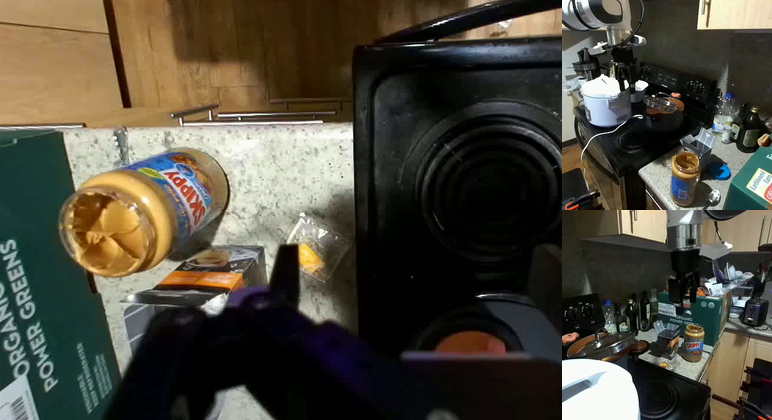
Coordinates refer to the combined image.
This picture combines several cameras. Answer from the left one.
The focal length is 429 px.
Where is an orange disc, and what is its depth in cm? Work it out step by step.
Position in the image: (469, 342)
Edge pixels: (438, 343), (502, 342)
Span in pixels = √((502 − 438)² + (343 − 342)²) = 64 px
Physical span ≈ 4.8 cm
Depth = focal length × physical span / span in pixels = 429 × 4.8 / 64 = 32.2 cm
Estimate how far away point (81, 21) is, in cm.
123.3
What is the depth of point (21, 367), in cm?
49.1
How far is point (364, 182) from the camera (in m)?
0.462
